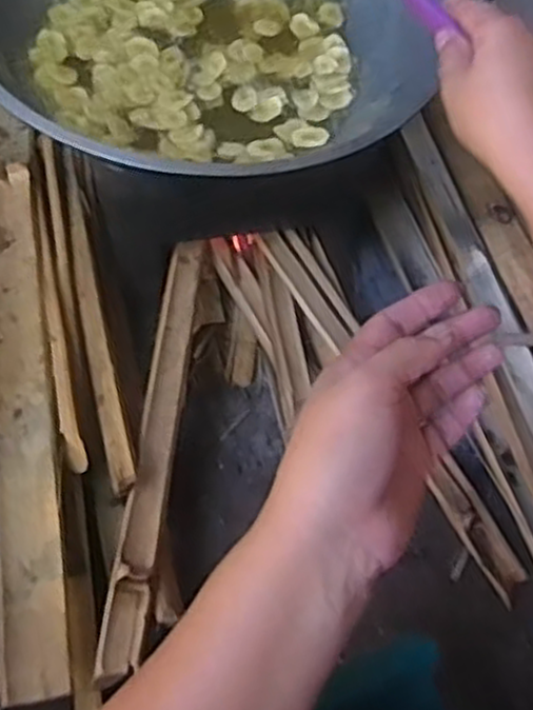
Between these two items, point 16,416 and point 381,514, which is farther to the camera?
point 16,416

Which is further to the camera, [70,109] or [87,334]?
[87,334]

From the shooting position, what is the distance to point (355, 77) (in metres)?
0.714

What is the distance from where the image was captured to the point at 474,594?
2.384 feet

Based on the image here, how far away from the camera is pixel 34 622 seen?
60.5 centimetres

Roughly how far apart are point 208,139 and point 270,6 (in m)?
0.169

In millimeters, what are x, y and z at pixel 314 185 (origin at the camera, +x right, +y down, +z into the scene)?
(50, -177, 846)

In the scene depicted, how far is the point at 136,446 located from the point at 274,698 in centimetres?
36.8

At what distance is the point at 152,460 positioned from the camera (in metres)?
0.677

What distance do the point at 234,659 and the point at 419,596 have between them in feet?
1.398

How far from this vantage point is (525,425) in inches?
29.24

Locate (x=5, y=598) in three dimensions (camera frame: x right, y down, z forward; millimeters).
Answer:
(-185, 172, 609)

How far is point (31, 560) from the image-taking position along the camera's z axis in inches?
24.58

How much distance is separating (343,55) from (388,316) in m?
0.406

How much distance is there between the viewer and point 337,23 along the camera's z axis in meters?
0.742

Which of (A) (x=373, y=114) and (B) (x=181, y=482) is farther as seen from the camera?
(B) (x=181, y=482)

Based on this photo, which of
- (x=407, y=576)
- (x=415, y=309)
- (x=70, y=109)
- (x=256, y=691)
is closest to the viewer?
(x=256, y=691)

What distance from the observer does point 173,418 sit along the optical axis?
0.700 meters

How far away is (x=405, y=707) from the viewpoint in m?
0.537

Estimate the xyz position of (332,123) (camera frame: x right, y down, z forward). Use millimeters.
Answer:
(56, -198, 688)

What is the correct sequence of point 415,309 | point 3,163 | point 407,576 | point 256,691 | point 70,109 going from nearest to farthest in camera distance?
1. point 256,691
2. point 415,309
3. point 70,109
4. point 407,576
5. point 3,163

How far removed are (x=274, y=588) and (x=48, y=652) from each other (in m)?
0.329

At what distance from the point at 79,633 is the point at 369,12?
0.585 meters
